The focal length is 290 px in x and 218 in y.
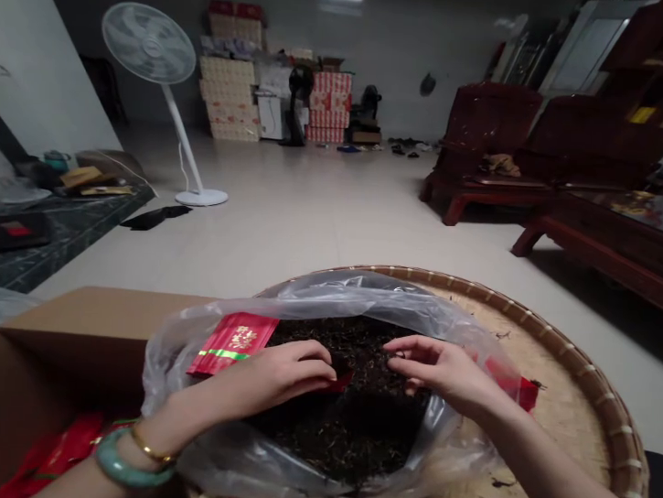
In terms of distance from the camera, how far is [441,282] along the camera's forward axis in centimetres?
70.2

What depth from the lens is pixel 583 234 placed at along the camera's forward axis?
4.252 ft

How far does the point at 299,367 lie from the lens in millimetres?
259

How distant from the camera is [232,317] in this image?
446mm

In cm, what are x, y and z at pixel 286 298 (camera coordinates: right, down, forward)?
(-6.6, 9.8, 42.1)

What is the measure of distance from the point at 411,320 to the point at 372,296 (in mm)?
76

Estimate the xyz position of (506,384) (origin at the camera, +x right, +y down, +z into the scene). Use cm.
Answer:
(25.6, 26.3, 37.8)

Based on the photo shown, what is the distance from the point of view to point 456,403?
255 mm

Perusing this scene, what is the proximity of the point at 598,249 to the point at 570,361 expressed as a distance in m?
1.078

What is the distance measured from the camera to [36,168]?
179.4 cm

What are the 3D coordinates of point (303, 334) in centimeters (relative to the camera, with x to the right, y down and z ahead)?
(-4.3, 17.6, 43.2)

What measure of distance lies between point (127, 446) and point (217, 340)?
0.187 m

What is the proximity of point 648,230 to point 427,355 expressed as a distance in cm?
150.8

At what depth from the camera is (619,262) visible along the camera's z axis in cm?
112.7

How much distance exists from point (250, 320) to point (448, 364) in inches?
11.46

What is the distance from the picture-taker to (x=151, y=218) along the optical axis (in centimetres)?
186.7

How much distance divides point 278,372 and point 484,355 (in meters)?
0.325

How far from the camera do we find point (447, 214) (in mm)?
2066
